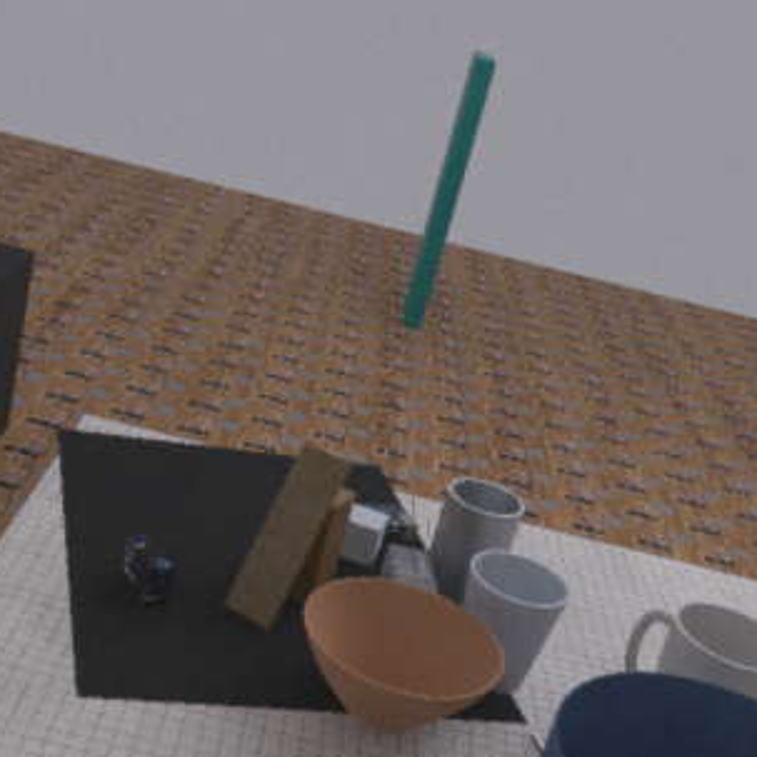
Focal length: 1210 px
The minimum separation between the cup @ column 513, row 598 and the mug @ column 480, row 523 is 50 millimetres.
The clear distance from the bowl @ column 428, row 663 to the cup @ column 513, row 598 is 13 millimetres.
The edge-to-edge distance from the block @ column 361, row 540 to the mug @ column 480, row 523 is 46 millimetres.
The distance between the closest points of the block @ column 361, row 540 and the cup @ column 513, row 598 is 129 millimetres.
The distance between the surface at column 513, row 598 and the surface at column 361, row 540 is 162 millimetres.
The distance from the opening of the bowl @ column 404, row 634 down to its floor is 66 millimetres.
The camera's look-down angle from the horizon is 19°.
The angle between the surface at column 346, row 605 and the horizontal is 60°.
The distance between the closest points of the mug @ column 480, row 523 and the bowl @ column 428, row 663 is 112 millimetres.
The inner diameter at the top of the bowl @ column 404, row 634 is 148 millimetres.
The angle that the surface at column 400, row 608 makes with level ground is 60°.
